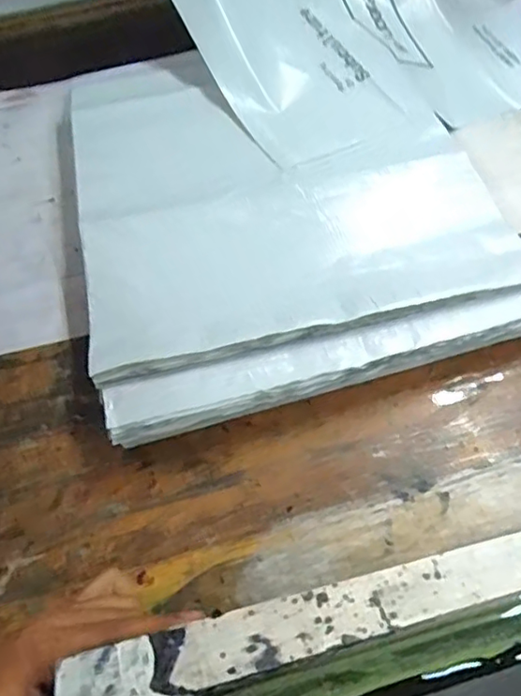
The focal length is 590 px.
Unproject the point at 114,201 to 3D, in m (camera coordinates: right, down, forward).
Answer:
(-0.143, -0.146, 0.583)

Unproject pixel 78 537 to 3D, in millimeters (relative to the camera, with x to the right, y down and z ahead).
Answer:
(-134, 139, 455)

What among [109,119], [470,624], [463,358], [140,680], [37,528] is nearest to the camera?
[140,680]

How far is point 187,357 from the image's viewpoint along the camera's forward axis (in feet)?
1.549

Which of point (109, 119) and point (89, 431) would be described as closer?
point (89, 431)

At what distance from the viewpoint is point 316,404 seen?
505 mm

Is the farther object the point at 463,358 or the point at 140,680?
the point at 463,358

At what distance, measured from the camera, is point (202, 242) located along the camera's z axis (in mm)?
549

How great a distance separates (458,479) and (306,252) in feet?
0.781

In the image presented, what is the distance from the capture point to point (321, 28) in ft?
2.424

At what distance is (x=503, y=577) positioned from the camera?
34.0 cm

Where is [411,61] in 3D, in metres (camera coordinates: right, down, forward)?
(0.213, -0.404, 0.793)

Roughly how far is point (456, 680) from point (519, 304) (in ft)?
0.977

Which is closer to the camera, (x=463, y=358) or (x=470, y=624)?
(x=470, y=624)

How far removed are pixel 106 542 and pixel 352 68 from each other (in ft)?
1.922

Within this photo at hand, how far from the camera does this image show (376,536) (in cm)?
43.8

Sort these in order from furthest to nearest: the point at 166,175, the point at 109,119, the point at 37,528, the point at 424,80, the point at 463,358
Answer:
1. the point at 424,80
2. the point at 109,119
3. the point at 166,175
4. the point at 463,358
5. the point at 37,528

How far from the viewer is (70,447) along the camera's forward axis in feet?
1.634

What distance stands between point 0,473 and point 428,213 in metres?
0.449

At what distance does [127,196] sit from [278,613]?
0.416 m

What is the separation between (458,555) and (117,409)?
10.40 inches

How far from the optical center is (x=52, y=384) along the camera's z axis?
53.7 centimetres

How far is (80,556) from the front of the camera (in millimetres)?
448
